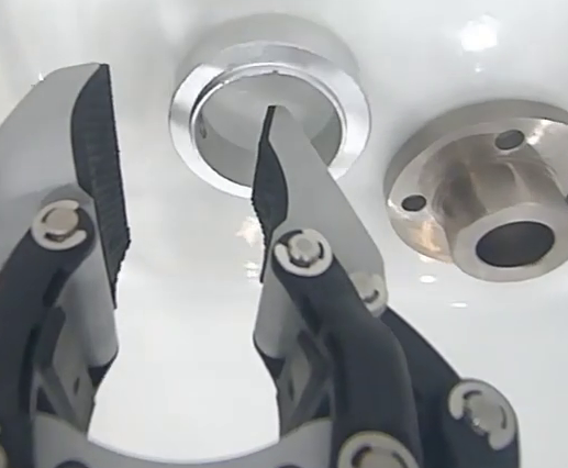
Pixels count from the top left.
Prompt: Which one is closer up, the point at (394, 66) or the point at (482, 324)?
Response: The point at (394, 66).

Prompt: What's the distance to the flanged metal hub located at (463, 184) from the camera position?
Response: 5.7 in.

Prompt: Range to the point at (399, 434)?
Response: 2.9 in.

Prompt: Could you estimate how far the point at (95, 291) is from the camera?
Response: 3.3 in.

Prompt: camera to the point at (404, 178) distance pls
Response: 6.0 in.

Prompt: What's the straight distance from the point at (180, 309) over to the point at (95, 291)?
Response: 5.1 in.

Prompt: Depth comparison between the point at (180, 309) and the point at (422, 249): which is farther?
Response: The point at (180, 309).

